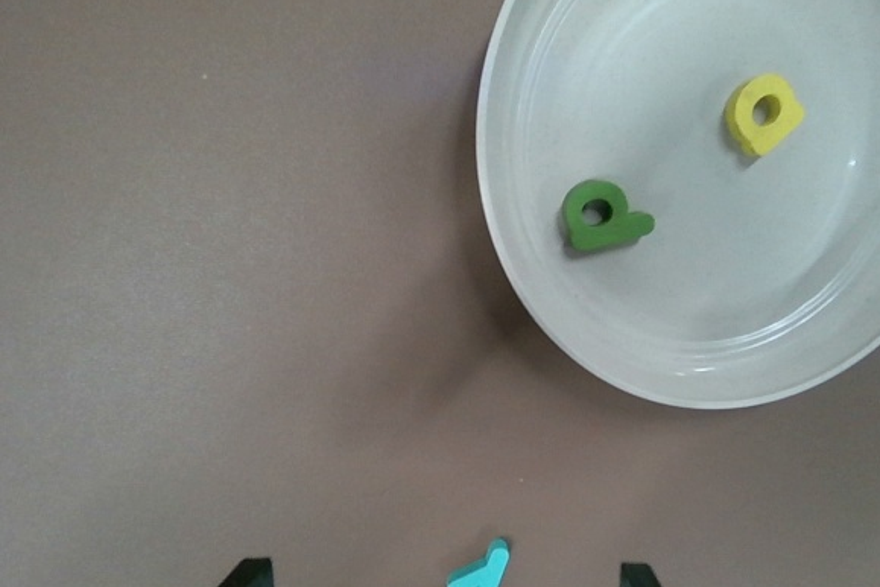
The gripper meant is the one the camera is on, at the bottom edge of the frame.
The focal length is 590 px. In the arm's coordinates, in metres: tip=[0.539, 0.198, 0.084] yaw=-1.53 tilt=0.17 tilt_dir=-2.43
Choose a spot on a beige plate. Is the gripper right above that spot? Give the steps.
Beige plate: pixel (684, 359)
Going straight down, the gripper lands at: (439, 449)
Error right in the image ≈ 0.102 m
Error up in the image ≈ 0.038 m
Image right, in the arm's axes = (cos(yaw), sin(yaw)) = (cos(-1.53), sin(-1.53)) = (0.041, -0.999)
Image up, in the arm's axes = (-sin(yaw), cos(yaw)) = (0.999, 0.041)
Move = error right × image right + error up × image up = 0.102 × (0.041, -0.999) + 0.038 × (0.999, 0.041) = (0.042, -0.100) m
Target = tip + move = (0.539, 0.198) + (0.042, -0.100) = (0.581, 0.098) m
Distance to move = √(0.042² + (-0.100)²) = 0.108 m
Lined up (within 0.02 m)? 0.108 ≥ 0.02, so no
